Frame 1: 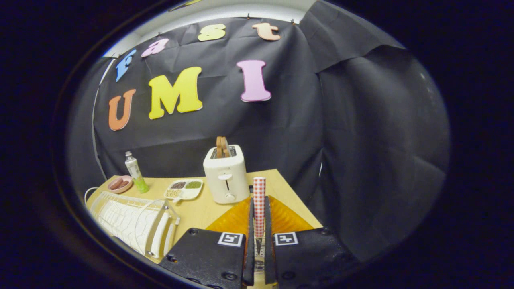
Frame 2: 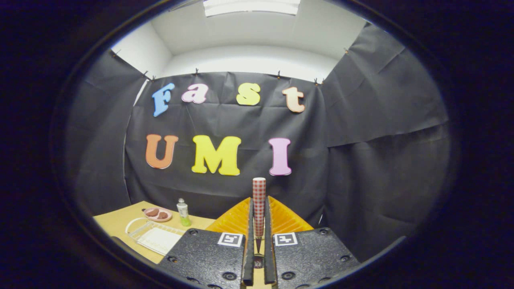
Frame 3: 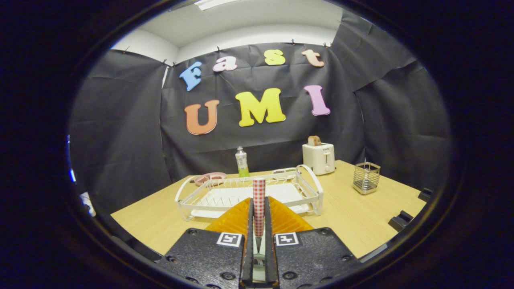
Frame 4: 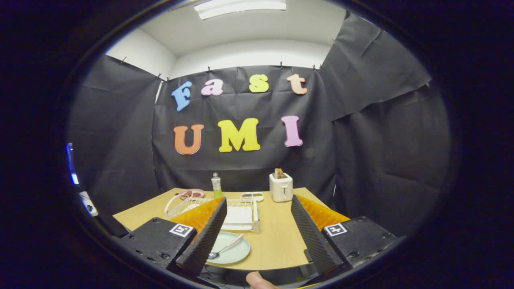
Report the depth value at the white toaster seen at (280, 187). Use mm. The white toaster seen at (280, 187) sits about 727 millimetres away.
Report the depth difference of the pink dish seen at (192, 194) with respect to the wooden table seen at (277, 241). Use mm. It's 478 millimetres farther away.
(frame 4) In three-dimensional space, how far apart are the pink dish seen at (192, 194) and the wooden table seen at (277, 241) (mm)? About 756 millimetres.
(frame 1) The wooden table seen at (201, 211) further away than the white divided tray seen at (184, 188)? No
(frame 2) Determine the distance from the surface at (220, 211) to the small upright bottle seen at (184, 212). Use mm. Straight line: 315 millimetres.
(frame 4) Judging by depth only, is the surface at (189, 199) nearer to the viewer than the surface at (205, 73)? Yes
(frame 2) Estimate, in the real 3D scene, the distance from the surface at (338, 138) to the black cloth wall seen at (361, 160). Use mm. About 303 millimetres, straight-line.
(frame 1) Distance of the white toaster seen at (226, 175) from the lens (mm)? About 332 millimetres from the camera.
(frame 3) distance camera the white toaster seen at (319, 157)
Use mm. About 598 millimetres from the camera.
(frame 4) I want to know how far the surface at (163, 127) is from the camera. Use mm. Roughly 1030 millimetres from the viewpoint.
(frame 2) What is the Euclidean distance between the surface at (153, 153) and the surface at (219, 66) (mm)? They're about 1141 millimetres apart.
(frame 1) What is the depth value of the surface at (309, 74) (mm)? About 638 millimetres from the camera.
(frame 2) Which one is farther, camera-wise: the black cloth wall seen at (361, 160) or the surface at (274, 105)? The surface at (274, 105) is deeper.
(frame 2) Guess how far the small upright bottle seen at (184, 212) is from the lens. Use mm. About 543 millimetres from the camera.
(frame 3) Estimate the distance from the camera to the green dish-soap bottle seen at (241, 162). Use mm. The camera is 699 millimetres from the green dish-soap bottle seen at (241, 162).
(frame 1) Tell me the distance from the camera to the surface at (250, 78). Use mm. It's roughly 593 millimetres from the lens.
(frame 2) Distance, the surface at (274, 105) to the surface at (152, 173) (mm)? 1215 millimetres
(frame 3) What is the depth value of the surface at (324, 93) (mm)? Roughly 901 millimetres from the viewpoint.
